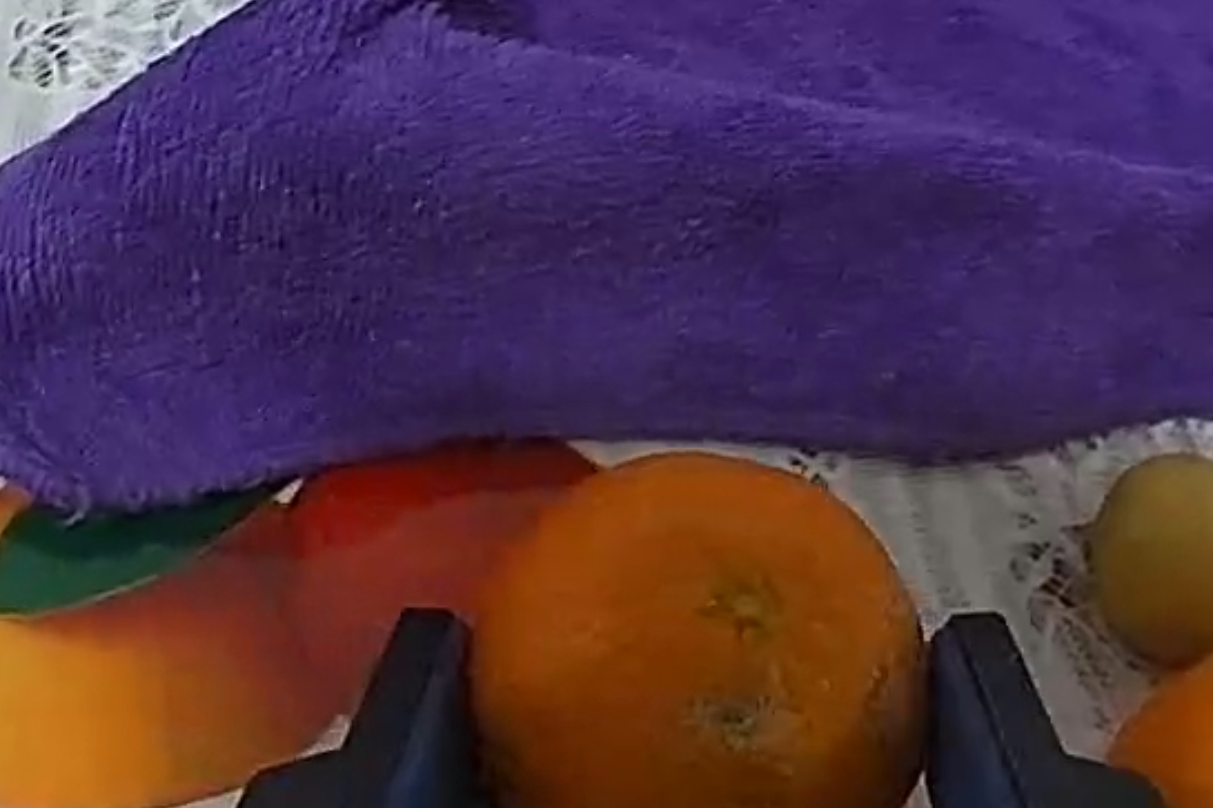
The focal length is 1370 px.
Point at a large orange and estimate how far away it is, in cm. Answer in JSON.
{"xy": [691, 639], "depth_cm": 10.5}
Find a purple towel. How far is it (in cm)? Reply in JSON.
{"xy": [802, 16], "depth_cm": 22.5}
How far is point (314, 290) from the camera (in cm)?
13.6
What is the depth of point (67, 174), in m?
0.13
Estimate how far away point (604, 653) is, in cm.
10.5
